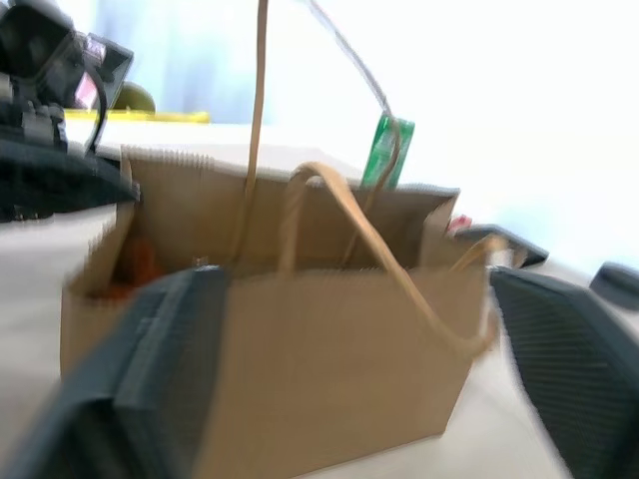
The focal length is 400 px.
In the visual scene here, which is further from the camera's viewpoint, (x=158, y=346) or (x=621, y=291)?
(x=621, y=291)

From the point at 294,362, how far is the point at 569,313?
0.12 metres

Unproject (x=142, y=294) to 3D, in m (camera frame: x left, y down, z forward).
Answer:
(0.033, 0.010, 0.074)

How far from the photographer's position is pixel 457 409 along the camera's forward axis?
0.28 m

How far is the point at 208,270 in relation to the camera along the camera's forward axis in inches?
3.36

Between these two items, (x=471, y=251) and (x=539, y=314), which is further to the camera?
(x=471, y=251)

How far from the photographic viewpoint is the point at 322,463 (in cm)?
22.0

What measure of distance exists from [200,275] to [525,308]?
0.07 meters

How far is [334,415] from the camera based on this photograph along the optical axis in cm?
20.4

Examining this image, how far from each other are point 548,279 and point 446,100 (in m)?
0.71

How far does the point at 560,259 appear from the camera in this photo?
61.3cm

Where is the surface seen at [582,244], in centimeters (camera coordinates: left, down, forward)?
(-40.4, 0.7, 59.4)

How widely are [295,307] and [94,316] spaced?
7.4 centimetres

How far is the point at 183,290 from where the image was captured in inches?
2.91

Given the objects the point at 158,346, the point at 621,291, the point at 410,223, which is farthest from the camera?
the point at 621,291

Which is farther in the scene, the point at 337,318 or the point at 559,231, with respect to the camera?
the point at 559,231

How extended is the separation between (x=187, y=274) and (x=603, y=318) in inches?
3.08

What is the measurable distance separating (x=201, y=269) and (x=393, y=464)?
0.679 feet

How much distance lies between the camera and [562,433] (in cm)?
7.4

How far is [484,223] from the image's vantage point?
0.70 m

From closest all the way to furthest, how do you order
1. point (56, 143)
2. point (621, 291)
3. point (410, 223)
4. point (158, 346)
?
point (158, 346), point (56, 143), point (410, 223), point (621, 291)

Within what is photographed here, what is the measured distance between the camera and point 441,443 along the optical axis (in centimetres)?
25.4

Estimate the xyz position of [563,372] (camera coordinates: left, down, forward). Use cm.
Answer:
(-4.6, 2.5, 7.3)
